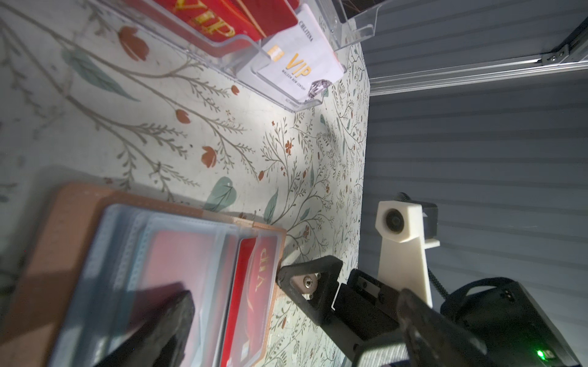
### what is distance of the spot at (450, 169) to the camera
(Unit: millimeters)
588

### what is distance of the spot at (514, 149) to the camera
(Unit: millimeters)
532

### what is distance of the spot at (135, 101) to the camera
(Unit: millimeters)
87

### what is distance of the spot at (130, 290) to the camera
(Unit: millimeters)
75

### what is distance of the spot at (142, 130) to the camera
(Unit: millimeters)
90

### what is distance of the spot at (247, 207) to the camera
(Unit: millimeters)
156

